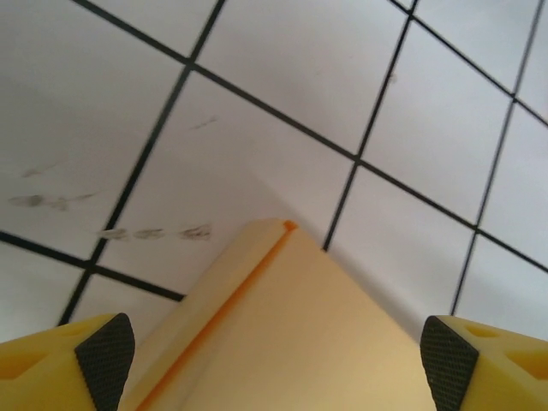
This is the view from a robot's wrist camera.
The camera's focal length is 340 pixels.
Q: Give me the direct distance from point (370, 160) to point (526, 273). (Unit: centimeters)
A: About 14.9 cm, straight-line.
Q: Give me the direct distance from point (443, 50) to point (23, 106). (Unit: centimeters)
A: About 23.1 cm, straight-line.
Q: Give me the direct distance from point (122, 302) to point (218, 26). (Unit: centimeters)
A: About 13.5 cm, straight-line.
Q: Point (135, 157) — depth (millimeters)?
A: Roughly 147 mm from the viewpoint.
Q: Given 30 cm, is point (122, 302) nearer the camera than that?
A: Yes
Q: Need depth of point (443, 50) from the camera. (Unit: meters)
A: I'd estimate 0.214 m.
